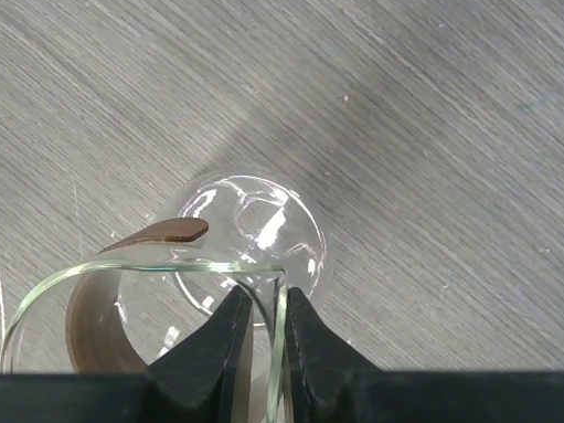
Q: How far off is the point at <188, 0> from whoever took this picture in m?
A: Roughly 0.221 m
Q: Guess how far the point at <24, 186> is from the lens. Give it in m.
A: Roughly 0.251 m
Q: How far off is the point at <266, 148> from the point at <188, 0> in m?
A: Roughly 0.075 m
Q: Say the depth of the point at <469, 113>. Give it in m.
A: Roughly 0.216 m
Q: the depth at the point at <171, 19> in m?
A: Roughly 0.224 m
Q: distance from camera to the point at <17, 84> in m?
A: Roughly 0.240 m
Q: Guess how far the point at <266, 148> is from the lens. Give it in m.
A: Roughly 0.231 m
